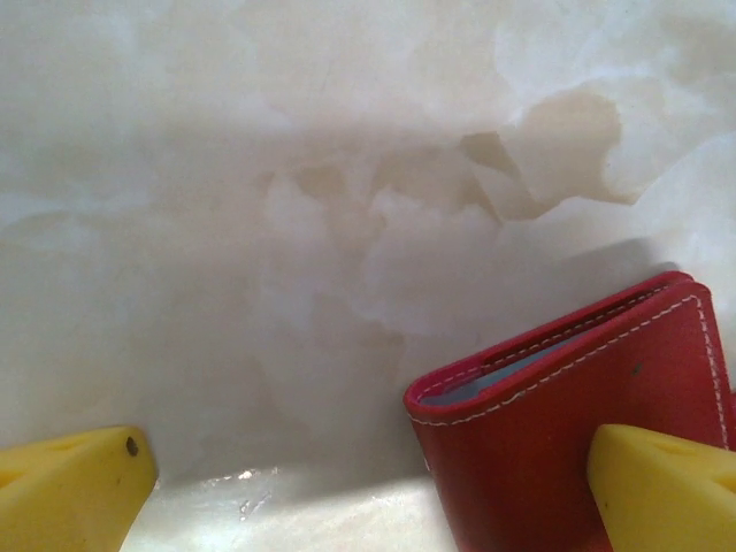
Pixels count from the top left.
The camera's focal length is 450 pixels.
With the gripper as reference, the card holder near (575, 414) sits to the right.
